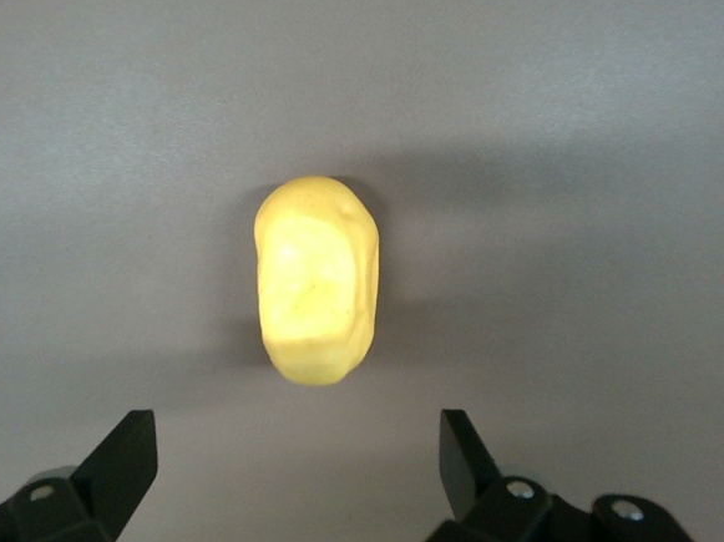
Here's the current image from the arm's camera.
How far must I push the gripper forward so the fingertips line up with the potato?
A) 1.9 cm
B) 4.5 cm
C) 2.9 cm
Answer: B) 4.5 cm
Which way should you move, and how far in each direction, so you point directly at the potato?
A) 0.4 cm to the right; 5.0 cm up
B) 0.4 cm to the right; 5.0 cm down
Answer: A) 0.4 cm to the right; 5.0 cm up
